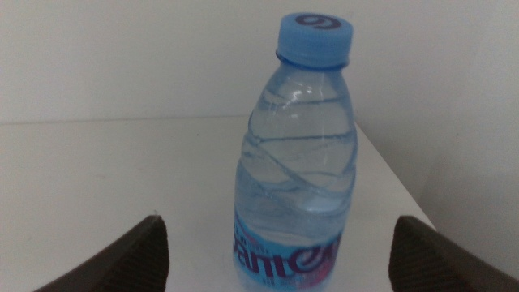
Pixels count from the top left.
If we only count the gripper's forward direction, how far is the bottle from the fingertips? For the fingertips to be even with the bottle, the arm must advance 6.1 centimeters.
